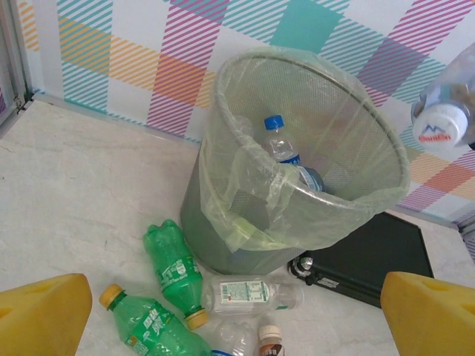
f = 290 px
To get the blue cap at pixel 272,122 to the yellow-capped green bottle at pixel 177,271, which way does it have to go in the frame: down or up?

Down.

Which horizontal direction does the blue cap at pixel 272,122 take toward the yellow-capped green bottle in this image, right or left?

Left.

Does a 6 in forward stroke of the gripper leave the fingertips short of the yellow-capped green bottle? Write 1 for yes and 0 for no.

1

